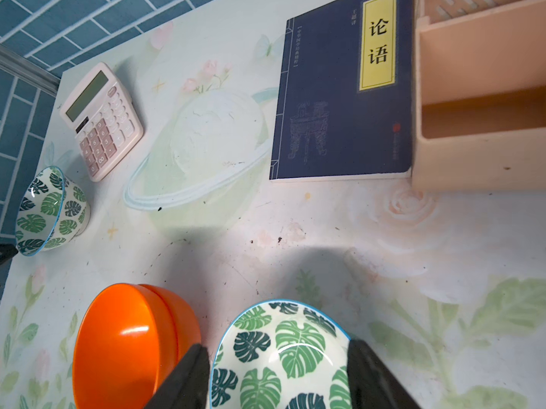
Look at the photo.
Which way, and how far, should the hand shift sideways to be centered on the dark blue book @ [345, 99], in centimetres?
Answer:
7.0 centimetres to the right
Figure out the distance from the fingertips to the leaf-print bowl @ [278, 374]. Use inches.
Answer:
5.9 inches
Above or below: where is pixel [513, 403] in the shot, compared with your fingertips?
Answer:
below
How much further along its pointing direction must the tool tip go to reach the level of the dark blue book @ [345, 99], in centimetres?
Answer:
20.7 centimetres
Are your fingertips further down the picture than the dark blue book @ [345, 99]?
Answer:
yes
